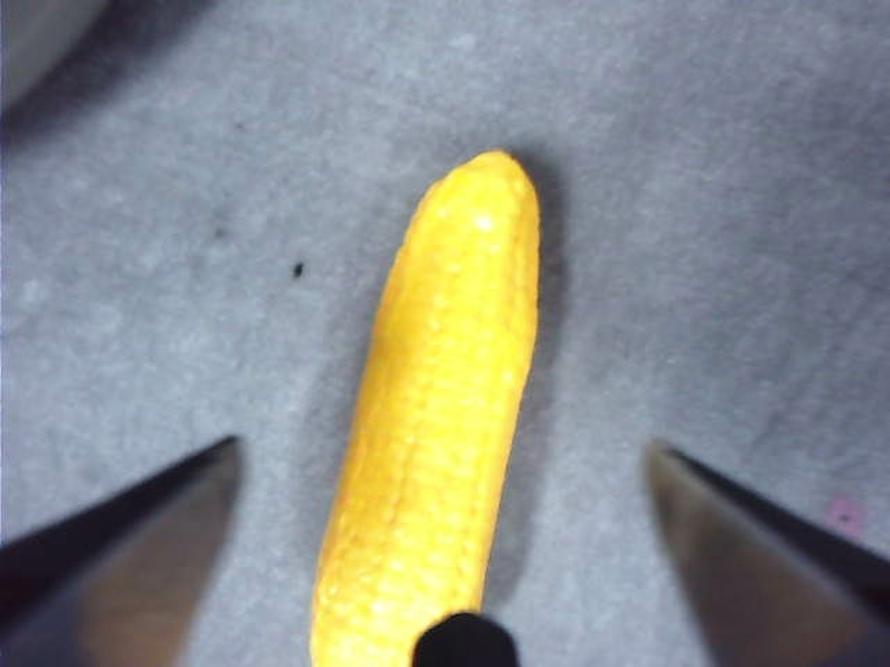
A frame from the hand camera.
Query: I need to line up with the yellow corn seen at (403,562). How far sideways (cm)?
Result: left by 1.1 cm
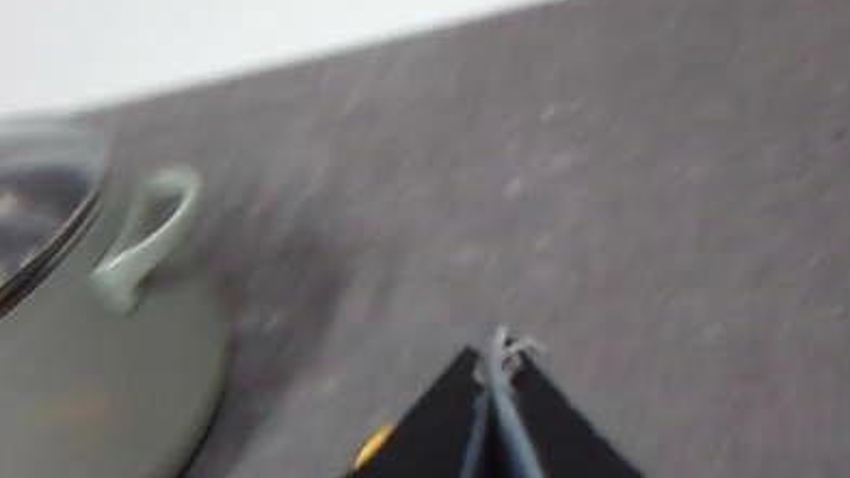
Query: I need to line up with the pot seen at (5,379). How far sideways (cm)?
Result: left by 18.8 cm
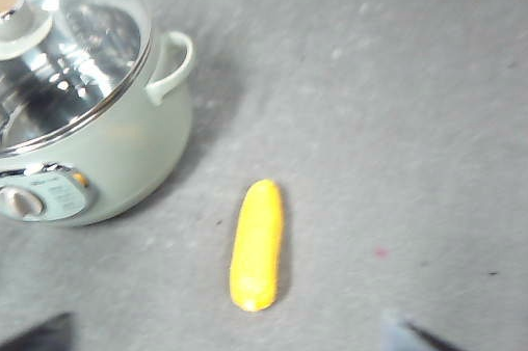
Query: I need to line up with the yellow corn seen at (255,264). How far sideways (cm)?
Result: right by 1.5 cm
